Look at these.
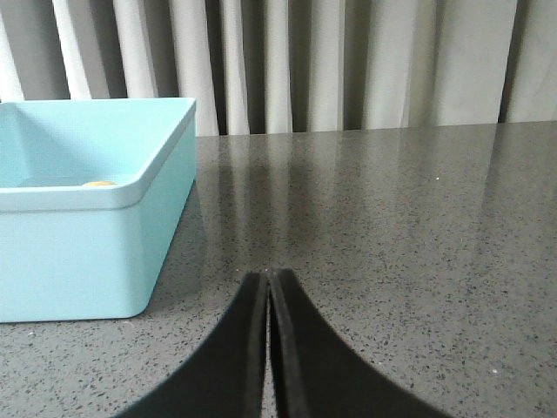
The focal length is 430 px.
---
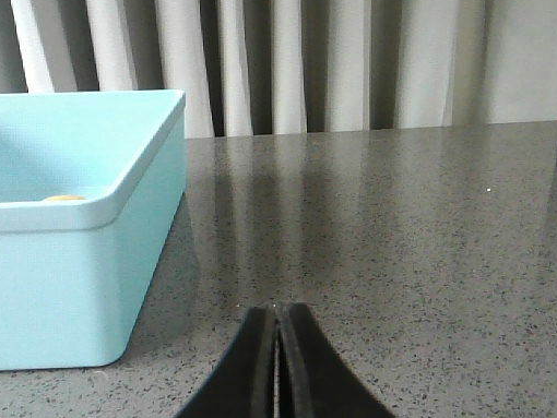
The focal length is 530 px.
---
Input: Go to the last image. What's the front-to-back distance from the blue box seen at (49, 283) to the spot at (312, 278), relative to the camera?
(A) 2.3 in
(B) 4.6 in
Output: B
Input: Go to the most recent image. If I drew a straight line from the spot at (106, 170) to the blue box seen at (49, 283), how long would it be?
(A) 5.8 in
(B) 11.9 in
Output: B
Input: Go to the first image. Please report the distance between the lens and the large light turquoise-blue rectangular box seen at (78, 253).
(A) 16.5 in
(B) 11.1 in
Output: B
